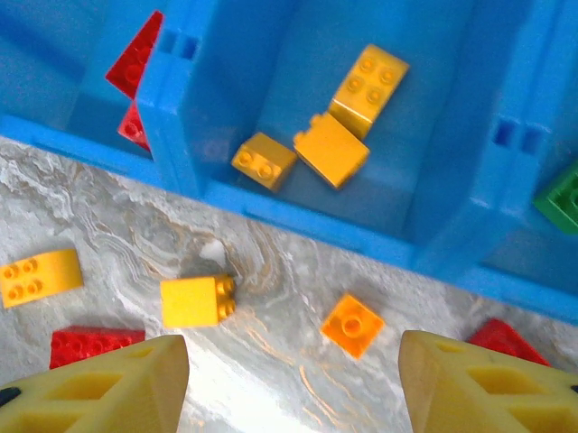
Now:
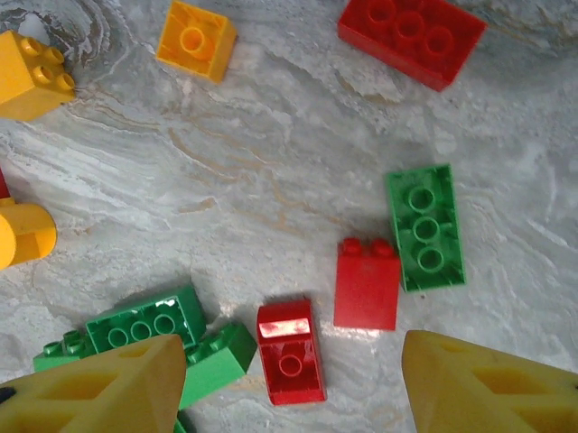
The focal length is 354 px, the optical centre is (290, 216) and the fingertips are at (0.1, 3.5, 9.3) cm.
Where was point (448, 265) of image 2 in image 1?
out of view
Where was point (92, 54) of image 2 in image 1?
[256, 287]
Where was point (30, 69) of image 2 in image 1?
[218, 307]
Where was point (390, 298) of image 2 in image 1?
out of view
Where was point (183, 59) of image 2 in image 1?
[339, 336]
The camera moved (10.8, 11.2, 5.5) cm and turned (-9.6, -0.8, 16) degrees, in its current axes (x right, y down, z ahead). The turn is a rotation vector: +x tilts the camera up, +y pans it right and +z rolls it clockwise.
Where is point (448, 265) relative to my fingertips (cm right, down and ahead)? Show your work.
In image 1: out of view, so can't triangulate
Depth by eye ≈ 19.2 cm
Right of the camera = (x - centre x) * depth / focal length = (448 - 290) * 19.2 / 354 = 8.6 cm
Down from the camera = (y - centre y) * depth / focal length = (265 - 216) * 19.2 / 354 = 2.7 cm
Offset = (right, down, depth) - fingertips = (8.6, 2.7, 19.2) - (0.1, 3.5, 9.3) = (8.5, -0.8, 9.9) cm
Is that point where the fingertips would close? no
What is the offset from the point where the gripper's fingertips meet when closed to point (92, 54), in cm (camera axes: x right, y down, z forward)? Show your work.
In image 1: (256, 287)
Lens distortion: small
Without the rotation = (256, 287) rotated by (9.6, 0.8, -16) degrees = (274, 233)
Shift in x = 274 - 92 = 182 px
Pixels from centre = 274 - 290 = -16 px
Depth = (focal length * move right - pixels from centre * move ahead) / shift = (354 * 10.8 - (-16) * 5.5) / 182 = (3823.2 - (-88)) / 182 = 3911.2 / 182 = 21.5 cm
Right of the camera ≈ -12.2 cm
Down from the camera ≈ -10.0 cm
Offset = (right, down, depth) - fingertips = (-12.2, -10.0, 21.5) - (0.1, 3.5, 9.3) = (-12.3, -13.5, 12.2) cm
Is that point where the fingertips would close? no
